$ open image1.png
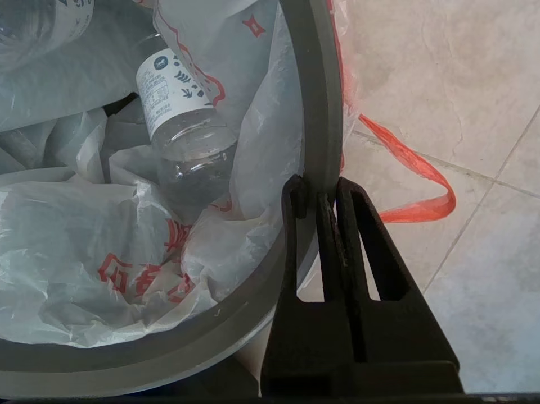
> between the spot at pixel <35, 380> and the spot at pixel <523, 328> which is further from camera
The spot at pixel <523, 328>
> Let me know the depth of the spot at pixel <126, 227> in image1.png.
21.7 centimeters
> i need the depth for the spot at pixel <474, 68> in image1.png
35.3 centimeters
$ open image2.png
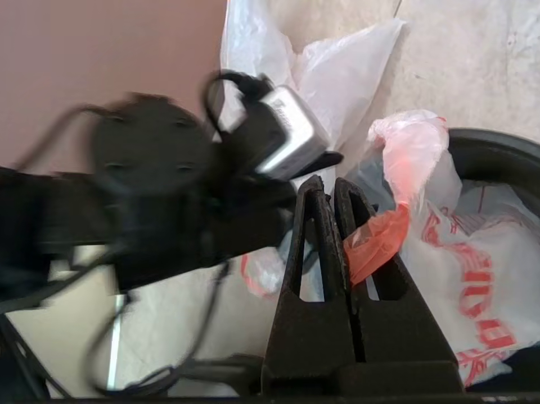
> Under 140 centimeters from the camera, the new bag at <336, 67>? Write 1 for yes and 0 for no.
1
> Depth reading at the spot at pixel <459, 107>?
50.2 centimeters
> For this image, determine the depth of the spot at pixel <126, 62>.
60.2 centimeters
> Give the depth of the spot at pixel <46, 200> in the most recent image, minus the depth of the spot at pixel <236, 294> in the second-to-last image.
4.7 centimeters
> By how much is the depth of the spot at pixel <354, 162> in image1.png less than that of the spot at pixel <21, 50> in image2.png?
8.6 centimeters
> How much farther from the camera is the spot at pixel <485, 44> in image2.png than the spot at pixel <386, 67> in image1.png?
12.0 centimeters
